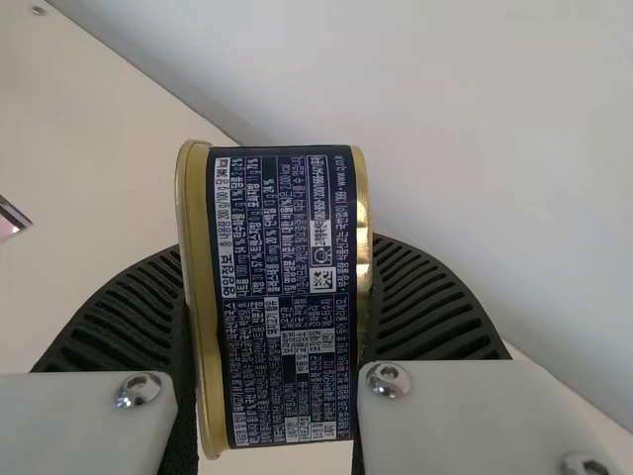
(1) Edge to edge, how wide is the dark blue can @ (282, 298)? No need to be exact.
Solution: 4 cm
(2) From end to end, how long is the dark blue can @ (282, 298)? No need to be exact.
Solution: 7 cm
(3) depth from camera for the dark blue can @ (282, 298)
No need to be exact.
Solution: 9 cm
